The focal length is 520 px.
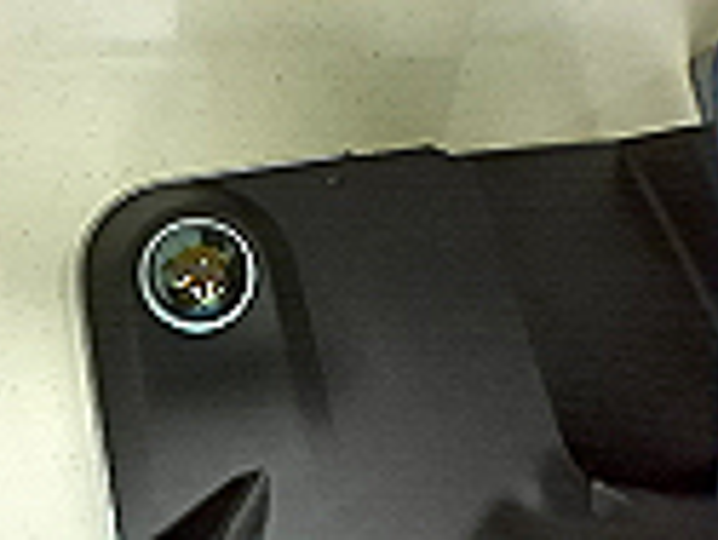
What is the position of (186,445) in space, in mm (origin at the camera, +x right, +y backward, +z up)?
(-77, -231, -79)

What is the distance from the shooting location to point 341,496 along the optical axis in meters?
0.244

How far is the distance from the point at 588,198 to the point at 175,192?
29.6 cm

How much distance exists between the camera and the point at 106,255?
23.6 cm

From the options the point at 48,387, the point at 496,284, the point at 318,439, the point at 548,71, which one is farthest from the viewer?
the point at 548,71

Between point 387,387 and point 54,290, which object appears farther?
point 54,290

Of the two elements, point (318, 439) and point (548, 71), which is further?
point (548, 71)

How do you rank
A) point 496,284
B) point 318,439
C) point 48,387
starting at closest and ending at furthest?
point 318,439
point 496,284
point 48,387

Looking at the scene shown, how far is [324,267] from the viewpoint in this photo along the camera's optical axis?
0.882 ft

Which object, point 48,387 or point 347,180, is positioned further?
point 48,387

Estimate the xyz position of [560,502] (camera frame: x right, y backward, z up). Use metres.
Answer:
(0.101, -0.268, -0.118)

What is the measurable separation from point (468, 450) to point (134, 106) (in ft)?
1.533

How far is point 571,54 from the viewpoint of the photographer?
29.54 inches

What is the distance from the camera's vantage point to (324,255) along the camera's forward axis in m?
0.270

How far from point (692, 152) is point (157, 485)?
409 mm

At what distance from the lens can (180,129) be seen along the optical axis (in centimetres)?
54.1

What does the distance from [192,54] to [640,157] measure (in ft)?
1.470

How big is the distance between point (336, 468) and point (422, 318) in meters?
0.087

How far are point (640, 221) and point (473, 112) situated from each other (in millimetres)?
329

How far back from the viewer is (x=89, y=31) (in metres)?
0.524

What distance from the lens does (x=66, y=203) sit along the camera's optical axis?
0.492m

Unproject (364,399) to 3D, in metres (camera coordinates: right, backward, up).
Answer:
(0.003, -0.259, -0.064)

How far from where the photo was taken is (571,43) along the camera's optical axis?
0.754 m
